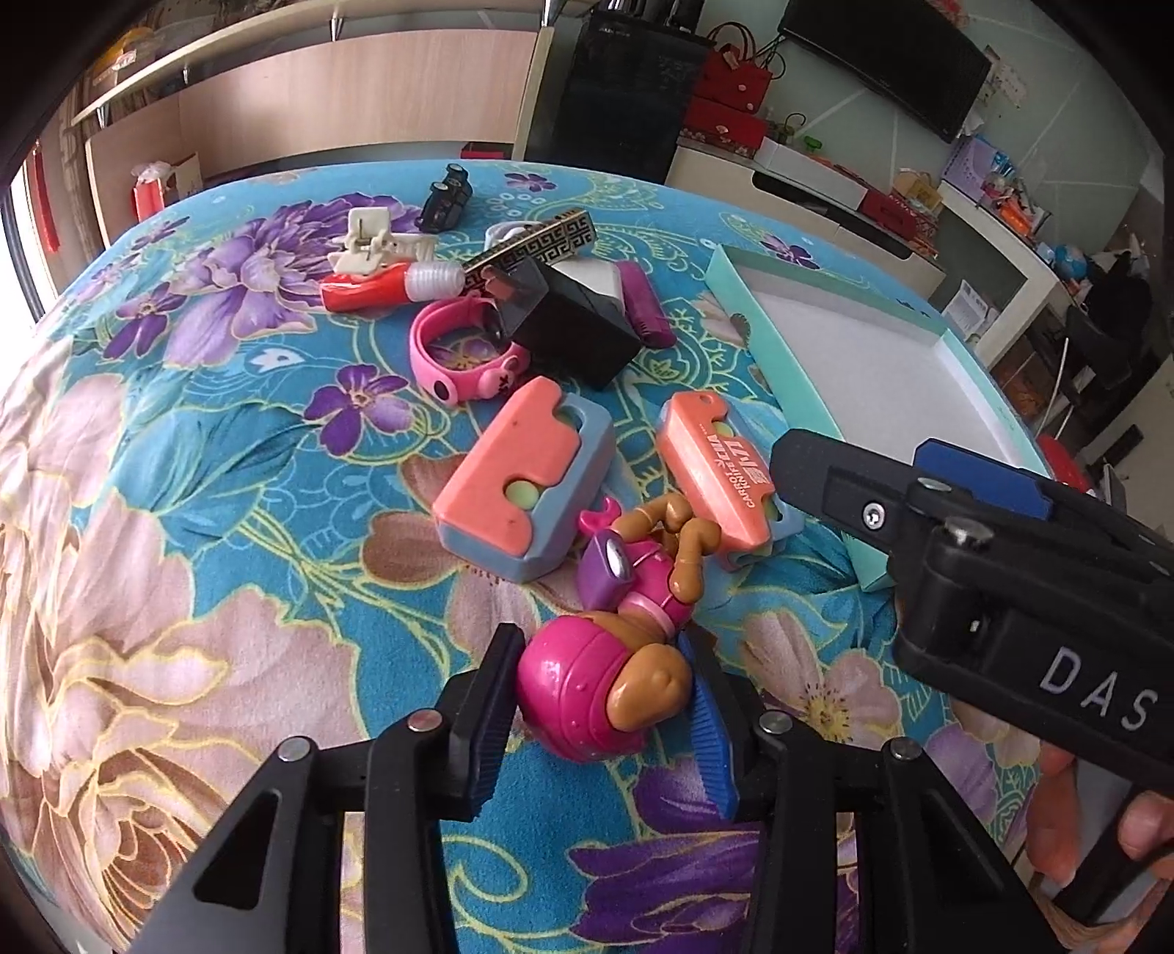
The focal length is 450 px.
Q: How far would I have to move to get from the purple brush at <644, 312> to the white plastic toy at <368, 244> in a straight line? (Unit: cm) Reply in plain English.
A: As the crow flies, the purple brush at <644, 312> to the white plastic toy at <368, 244> is 14.7 cm.
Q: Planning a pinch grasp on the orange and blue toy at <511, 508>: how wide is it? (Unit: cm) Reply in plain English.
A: The width across the orange and blue toy at <511, 508> works out to 4.0 cm.
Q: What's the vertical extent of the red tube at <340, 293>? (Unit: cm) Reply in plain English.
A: In this pose, the height of the red tube at <340, 293> is 2.4 cm.
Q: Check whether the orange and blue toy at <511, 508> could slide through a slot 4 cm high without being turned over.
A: yes
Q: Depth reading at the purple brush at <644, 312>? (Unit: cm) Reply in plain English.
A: The z-distance from the camera to the purple brush at <644, 312> is 22.3 cm.
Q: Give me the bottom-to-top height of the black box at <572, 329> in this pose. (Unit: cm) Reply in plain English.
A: As it sits, the black box at <572, 329> is 4.4 cm tall.
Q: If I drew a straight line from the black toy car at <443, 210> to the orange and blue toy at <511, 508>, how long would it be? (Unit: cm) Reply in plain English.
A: As the crow flies, the black toy car at <443, 210> to the orange and blue toy at <511, 508> is 22.7 cm.
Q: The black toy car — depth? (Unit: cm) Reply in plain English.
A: In camera coordinates, the black toy car has a depth of 22.6 cm.
